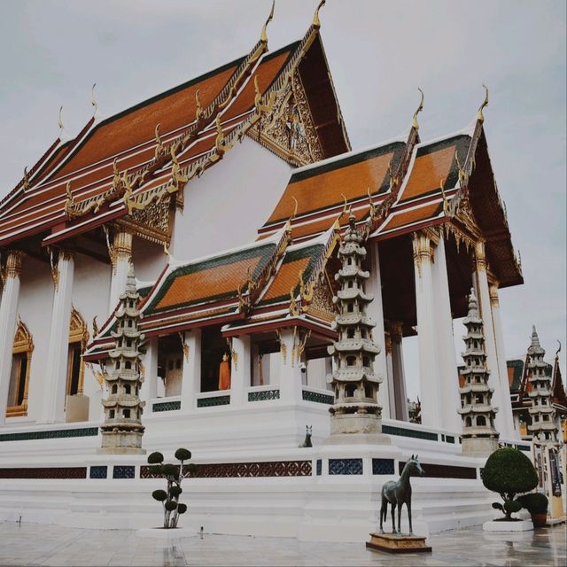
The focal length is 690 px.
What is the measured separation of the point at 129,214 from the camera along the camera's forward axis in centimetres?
1252

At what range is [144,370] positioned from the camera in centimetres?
1076

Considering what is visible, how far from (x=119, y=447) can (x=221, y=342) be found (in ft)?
10.9

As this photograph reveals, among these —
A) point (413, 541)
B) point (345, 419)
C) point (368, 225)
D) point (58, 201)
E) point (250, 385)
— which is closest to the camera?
point (413, 541)

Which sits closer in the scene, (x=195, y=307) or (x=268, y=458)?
(x=268, y=458)

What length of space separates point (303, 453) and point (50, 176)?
13.7 meters

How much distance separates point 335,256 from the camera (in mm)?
11289

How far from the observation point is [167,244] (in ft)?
43.4

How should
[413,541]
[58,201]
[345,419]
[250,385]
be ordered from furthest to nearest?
[58,201], [250,385], [345,419], [413,541]

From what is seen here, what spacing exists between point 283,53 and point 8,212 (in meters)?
7.76

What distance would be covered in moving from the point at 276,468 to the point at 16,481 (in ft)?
14.7

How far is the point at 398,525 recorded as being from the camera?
5801 mm

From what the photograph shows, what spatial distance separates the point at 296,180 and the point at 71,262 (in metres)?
5.86

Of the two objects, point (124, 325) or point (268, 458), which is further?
point (124, 325)

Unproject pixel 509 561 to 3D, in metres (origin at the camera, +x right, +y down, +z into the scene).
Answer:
(1.58, 1.94, 4.81)

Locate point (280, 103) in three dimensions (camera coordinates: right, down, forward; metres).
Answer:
(-0.08, -4.38, 16.78)

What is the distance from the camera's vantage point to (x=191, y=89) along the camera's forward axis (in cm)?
1858

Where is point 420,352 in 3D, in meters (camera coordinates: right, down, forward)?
(2.44, 1.23, 12.34)

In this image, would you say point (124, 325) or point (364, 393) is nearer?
point (364, 393)

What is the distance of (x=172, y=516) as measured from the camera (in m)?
7.06

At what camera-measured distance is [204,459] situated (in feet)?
24.1

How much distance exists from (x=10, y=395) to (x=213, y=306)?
7628 mm

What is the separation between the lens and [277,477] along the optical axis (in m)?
6.89
